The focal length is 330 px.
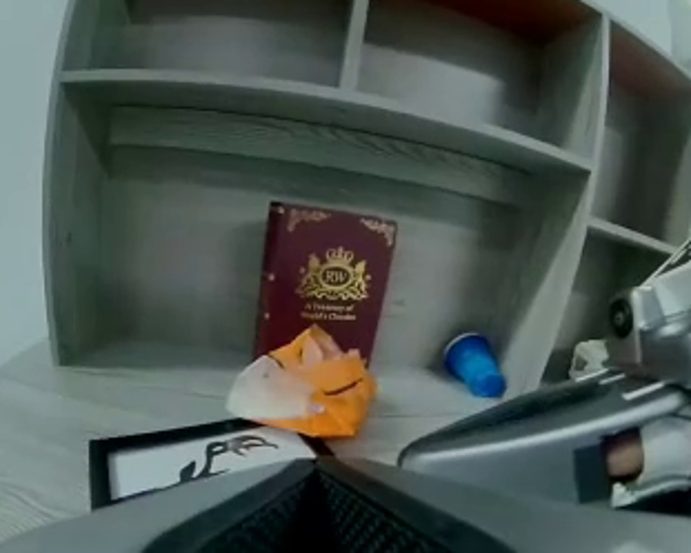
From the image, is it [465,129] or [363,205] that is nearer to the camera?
[465,129]

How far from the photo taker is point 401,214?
0.464m

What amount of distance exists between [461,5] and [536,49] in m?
0.141

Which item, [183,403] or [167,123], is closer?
[183,403]

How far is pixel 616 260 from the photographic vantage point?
535 mm

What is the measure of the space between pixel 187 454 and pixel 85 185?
33.7 centimetres

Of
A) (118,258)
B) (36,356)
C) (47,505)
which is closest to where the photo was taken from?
(47,505)

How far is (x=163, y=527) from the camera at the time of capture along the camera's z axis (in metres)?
0.054

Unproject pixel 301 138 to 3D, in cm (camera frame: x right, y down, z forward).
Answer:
(-5.4, -17.6, 41.0)

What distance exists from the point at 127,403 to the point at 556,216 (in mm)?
556

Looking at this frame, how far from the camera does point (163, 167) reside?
39.9 centimetres

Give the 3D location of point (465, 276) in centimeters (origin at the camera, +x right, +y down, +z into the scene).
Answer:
(18.1, -0.1, 49.9)

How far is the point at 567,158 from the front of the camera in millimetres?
346

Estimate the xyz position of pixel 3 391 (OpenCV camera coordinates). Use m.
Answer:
(-0.355, 0.118, 0.234)

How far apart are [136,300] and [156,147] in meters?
0.218

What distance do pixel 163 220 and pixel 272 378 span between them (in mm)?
281

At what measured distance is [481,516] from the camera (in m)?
0.066

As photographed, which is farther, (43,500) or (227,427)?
(227,427)

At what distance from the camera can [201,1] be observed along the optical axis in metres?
0.356

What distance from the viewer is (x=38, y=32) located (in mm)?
322

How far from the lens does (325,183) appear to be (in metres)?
0.439

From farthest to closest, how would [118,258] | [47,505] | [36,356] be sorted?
[118,258] > [36,356] > [47,505]

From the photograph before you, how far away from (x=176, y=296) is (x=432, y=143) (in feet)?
1.317
